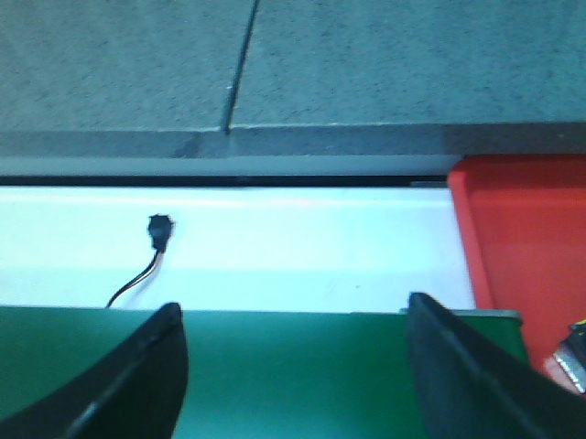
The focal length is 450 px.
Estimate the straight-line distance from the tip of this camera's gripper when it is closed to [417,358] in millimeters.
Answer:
29

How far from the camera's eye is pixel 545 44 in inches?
16.82

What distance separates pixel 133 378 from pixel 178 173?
0.42m

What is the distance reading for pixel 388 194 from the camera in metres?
0.46

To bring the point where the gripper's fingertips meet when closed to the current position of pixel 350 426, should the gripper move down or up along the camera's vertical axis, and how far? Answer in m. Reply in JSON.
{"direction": "down", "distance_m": 0.097}

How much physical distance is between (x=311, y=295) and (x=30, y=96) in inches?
13.59

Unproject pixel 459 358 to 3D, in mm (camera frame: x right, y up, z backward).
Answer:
(30, -27, -82)

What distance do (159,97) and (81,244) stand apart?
0.17 metres

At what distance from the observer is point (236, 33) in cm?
49.6

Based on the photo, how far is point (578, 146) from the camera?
0.38 meters

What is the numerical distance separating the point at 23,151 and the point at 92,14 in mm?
204

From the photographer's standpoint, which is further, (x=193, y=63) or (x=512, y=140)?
(x=193, y=63)

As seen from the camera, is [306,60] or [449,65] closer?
[449,65]

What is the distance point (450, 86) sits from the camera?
1.327 feet

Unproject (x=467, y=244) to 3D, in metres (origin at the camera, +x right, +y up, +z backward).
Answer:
(0.147, -0.030, -0.376)

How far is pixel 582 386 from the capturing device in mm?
321

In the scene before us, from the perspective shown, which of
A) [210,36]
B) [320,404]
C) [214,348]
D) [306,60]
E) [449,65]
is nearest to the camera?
[320,404]

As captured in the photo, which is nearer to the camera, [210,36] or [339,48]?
[339,48]

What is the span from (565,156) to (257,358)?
12.71 inches

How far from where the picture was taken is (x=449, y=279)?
392 millimetres

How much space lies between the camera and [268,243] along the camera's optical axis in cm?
43.4

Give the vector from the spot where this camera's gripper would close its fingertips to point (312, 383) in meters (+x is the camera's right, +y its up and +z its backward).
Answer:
(0.011, -0.078, -0.169)

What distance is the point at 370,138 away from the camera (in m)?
0.40

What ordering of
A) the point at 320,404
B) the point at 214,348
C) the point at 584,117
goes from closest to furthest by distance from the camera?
the point at 320,404 < the point at 214,348 < the point at 584,117

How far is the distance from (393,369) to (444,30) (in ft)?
1.12

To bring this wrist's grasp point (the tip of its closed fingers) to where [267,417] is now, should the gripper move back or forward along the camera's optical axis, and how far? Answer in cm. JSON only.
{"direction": "forward", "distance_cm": 16.0}

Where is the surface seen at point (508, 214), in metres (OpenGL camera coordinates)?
(0.203, -0.005, -0.422)
